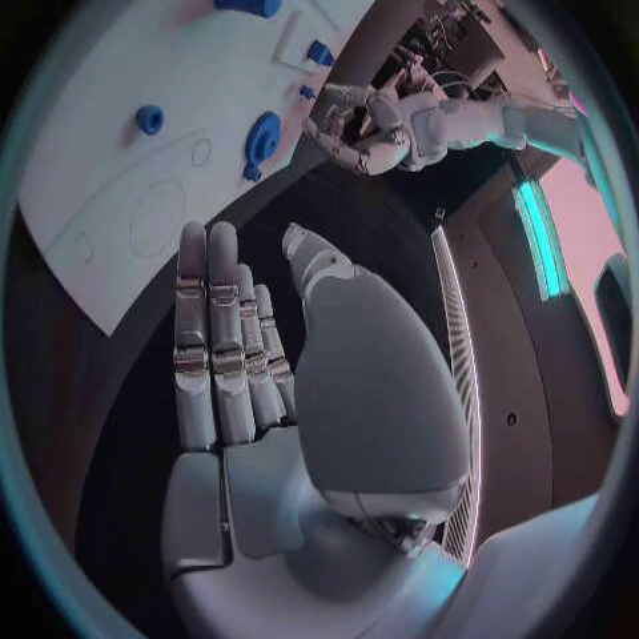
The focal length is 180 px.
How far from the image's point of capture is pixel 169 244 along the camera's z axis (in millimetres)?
148

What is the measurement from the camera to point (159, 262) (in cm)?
14.4

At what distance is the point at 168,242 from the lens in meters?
0.145

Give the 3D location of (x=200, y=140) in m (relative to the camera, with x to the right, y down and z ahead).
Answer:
(-0.099, -0.123, 0.106)

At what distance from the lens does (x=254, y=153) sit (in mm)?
183

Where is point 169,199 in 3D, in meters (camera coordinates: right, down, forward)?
(-0.130, -0.085, 0.115)

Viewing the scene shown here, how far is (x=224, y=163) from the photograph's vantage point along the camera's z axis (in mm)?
156

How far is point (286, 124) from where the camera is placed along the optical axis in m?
0.210

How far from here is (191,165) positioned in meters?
0.115

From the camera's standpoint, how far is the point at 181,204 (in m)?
0.134

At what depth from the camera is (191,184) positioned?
130 mm
